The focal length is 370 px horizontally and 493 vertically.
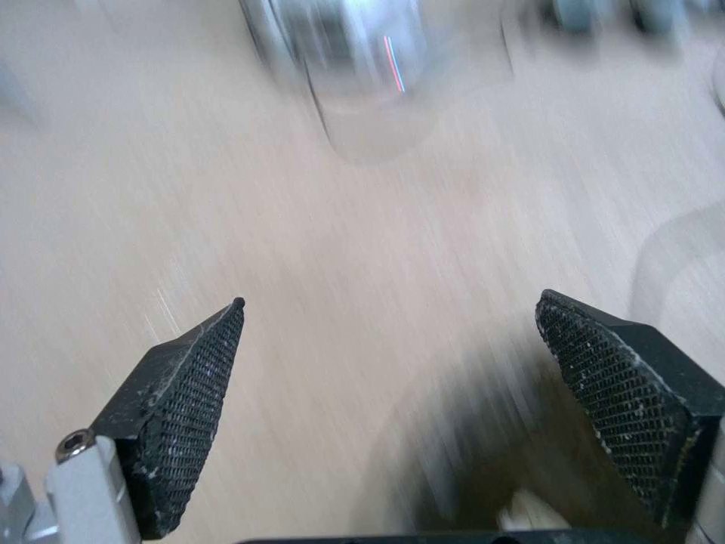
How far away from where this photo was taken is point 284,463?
0.433 m

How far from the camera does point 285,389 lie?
46.2 cm

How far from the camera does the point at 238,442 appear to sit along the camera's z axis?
43.9 cm

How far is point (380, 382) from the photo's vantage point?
1.521 feet

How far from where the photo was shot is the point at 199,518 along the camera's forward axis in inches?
16.56

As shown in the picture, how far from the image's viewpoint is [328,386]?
18.24 inches

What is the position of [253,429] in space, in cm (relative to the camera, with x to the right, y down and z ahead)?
(-13.0, 14.1, 44.4)

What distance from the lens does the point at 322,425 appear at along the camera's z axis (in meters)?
0.447

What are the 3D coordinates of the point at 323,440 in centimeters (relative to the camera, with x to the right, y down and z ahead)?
(-4.4, 14.9, 44.1)

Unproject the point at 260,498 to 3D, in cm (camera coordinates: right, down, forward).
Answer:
(-11.5, 19.3, 42.1)

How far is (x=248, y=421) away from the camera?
44.8 centimetres

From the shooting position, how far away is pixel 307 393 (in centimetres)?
46.0
